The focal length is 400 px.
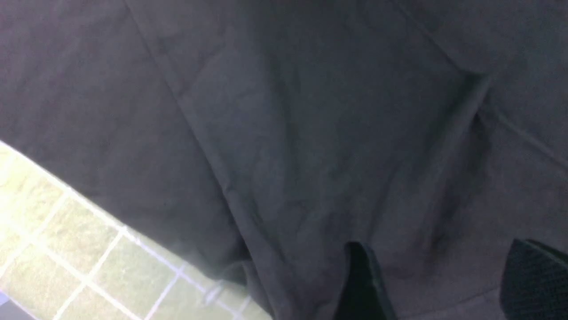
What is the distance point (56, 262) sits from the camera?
27.1 centimetres

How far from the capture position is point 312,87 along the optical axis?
28.3 cm

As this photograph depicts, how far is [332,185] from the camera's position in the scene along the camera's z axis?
0.271 meters

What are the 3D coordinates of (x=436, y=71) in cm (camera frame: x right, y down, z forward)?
(10.0, -6.6, 27.9)

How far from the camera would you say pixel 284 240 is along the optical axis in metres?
0.268

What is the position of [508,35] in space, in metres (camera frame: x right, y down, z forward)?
(0.148, -0.091, 0.278)

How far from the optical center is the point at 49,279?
26.9cm

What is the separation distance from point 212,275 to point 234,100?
0.121 meters

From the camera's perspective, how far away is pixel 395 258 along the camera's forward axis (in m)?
0.262

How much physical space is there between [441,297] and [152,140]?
0.220 metres

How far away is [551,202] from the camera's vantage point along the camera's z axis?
0.262m

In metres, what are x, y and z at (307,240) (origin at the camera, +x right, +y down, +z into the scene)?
(0.010, 0.048, 0.267)

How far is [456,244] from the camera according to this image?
0.262 meters

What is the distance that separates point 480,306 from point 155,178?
22.9 cm

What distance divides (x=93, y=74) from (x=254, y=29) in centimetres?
12.1

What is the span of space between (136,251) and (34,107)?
13.1 centimetres

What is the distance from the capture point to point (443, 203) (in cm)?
26.6

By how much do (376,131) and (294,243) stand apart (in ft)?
0.309
